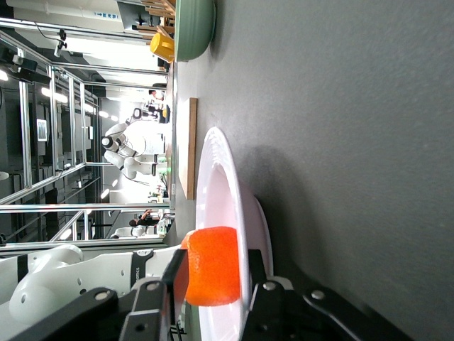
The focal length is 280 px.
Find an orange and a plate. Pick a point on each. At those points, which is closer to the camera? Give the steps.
Orange: pixel (212, 276), depth ≈ 19.1 cm
Plate: pixel (216, 188), depth ≈ 28.0 cm
Depths: 19.1 < 28.0
Answer: orange
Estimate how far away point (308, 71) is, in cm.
15.1
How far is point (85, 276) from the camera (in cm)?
66.9
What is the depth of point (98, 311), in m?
0.102
